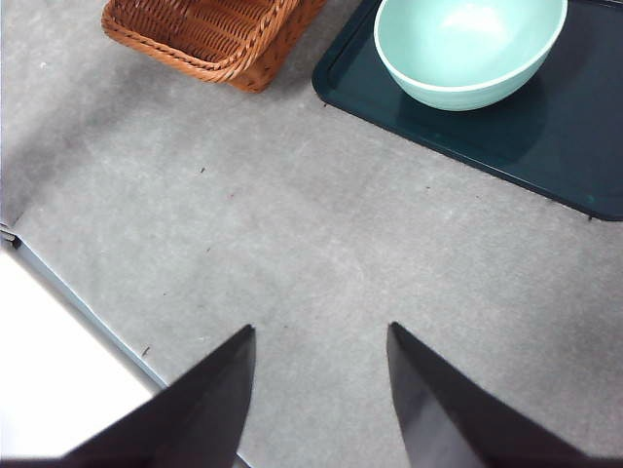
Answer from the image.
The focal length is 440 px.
Q: What horizontal direction, left or right, takes the wicker basket at (204, 33) to the round mint-green ceramic bowl at (459, 54) in this picture?
A: Right.
Q: To get the wicker basket at (204, 33) over to the tray at (552, 138), would it have to go right or left in the image?
A: Right.
Q: To get to the tray at (552, 138), which way along the depth axis does the wicker basket at (204, 33) move, closer to the camera or farther from it?
A: Closer.
Q: To reach the wicker basket at (204, 33), which vertical direction in the picture must the tray at (552, 138) travel?
A: Up.
